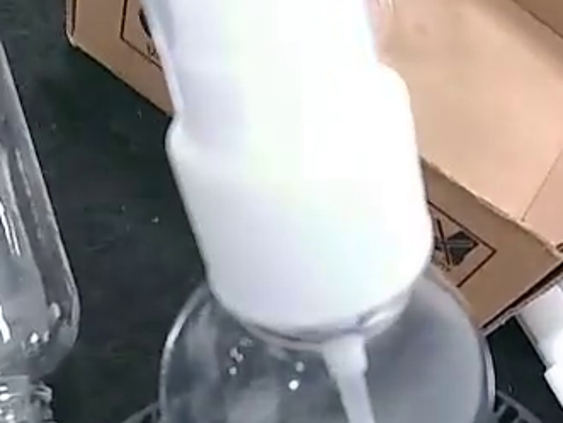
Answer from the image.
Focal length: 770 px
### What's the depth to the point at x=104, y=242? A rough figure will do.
8 inches.

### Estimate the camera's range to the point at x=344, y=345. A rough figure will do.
4 inches.

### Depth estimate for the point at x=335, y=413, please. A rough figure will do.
4 inches.

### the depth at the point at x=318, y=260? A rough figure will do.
3 inches.

